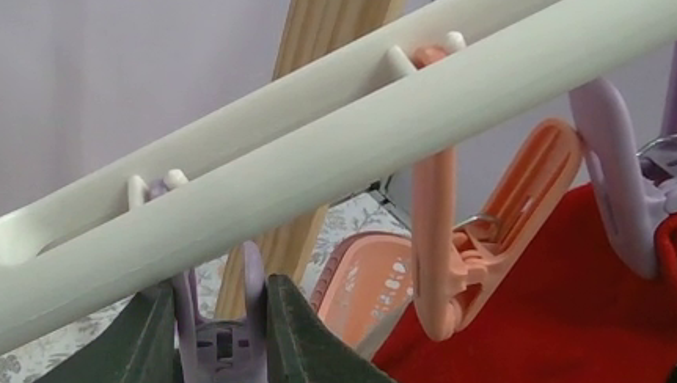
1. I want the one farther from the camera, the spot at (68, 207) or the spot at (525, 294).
Of the spot at (68, 207) and the spot at (525, 294), the one sitting further away is the spot at (525, 294).
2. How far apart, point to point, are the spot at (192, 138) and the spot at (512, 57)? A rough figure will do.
As the crow flies, the spot at (192, 138) to the spot at (512, 57) is 6 centimeters.
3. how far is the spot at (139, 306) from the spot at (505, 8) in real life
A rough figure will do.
The spot at (139, 306) lies at a distance from the spot at (505, 8) of about 9 centimeters.
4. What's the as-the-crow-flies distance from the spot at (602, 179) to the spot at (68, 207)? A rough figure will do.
Going straight from the spot at (602, 179) to the spot at (68, 207) covers 11 centimeters.
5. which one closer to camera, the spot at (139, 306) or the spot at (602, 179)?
For the spot at (139, 306) versus the spot at (602, 179), closer to the camera is the spot at (139, 306).
